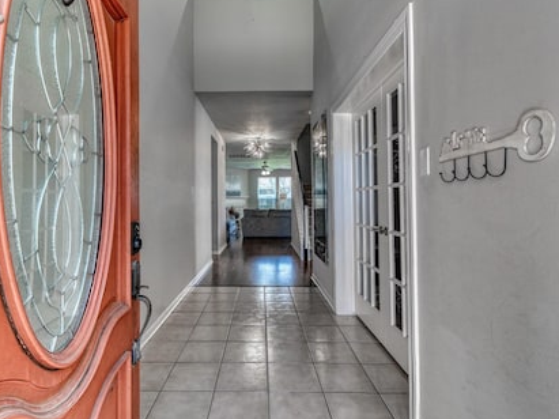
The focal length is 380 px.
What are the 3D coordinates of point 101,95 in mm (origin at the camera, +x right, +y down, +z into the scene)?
(-496, -316, 997)

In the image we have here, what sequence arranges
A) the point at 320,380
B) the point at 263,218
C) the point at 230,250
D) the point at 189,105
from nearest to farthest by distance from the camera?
1. the point at 320,380
2. the point at 189,105
3. the point at 230,250
4. the point at 263,218

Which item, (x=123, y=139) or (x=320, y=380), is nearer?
(x=123, y=139)

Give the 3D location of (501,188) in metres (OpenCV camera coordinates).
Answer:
(0.67, -0.07, 1.20)

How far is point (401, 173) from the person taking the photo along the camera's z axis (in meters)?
2.38

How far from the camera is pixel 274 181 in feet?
55.2

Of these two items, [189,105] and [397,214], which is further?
[189,105]

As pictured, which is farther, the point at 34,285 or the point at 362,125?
the point at 362,125

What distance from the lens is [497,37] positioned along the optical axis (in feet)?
3.87

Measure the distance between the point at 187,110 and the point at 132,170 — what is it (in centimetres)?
353

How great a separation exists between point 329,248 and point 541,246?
9.76 feet

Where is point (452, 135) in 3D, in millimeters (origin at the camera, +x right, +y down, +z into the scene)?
(643, -282, 1448)

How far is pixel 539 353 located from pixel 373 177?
208 centimetres

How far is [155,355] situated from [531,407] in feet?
7.48

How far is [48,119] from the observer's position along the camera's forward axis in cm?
79

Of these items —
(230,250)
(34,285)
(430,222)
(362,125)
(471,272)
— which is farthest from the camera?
(230,250)

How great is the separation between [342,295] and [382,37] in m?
2.34

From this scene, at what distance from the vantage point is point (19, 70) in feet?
2.23

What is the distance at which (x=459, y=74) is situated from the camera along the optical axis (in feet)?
4.55

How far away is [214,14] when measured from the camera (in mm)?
4797

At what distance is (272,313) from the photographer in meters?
3.68

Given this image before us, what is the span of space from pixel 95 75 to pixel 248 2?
14.8ft

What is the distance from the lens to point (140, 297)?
1.19 m
